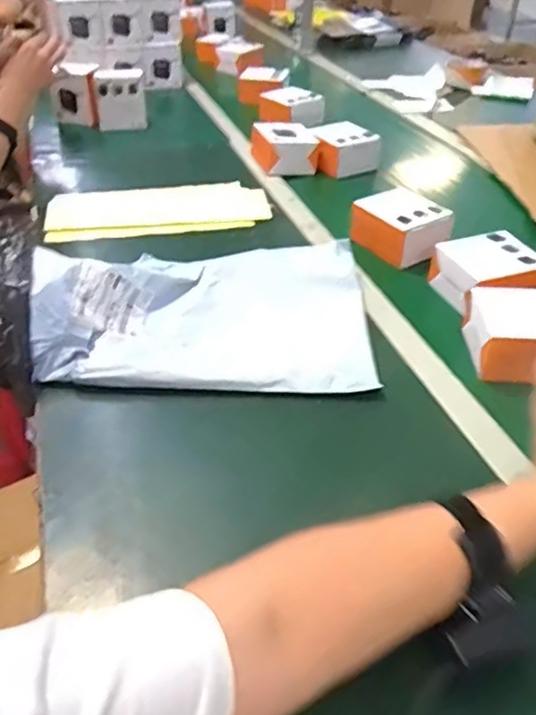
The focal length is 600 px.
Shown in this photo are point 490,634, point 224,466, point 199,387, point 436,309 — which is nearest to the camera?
point 490,634

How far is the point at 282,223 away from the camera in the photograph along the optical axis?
92.0cm

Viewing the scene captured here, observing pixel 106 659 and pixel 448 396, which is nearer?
pixel 106 659

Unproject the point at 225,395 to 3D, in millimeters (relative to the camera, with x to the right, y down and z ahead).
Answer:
(-44, 37, 633)

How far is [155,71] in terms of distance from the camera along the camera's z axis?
137.7 cm

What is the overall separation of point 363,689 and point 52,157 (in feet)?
3.484

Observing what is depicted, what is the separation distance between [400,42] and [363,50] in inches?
4.62

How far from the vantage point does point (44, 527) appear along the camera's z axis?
0.515m

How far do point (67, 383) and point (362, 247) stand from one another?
0.444m

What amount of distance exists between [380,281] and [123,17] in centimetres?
92.4

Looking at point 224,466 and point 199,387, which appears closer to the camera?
point 224,466

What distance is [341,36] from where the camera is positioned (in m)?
1.693

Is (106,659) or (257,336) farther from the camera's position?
(257,336)

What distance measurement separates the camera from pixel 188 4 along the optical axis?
1.932 meters

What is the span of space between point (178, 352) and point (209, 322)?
0.053m

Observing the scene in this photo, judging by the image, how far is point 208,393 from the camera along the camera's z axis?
2.089ft

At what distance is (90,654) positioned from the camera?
0.934 ft

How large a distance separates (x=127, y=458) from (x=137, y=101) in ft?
2.825

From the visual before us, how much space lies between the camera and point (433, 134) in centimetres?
121.9

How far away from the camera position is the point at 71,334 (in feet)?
2.089

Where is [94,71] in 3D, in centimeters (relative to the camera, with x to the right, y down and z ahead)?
(-34.8, -57.5, 115.4)

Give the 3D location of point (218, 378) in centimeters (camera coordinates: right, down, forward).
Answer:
(-5.2, 2.0, 63.8)

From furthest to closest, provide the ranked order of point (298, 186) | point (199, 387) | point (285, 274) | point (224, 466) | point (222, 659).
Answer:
point (298, 186) > point (285, 274) > point (199, 387) > point (224, 466) > point (222, 659)
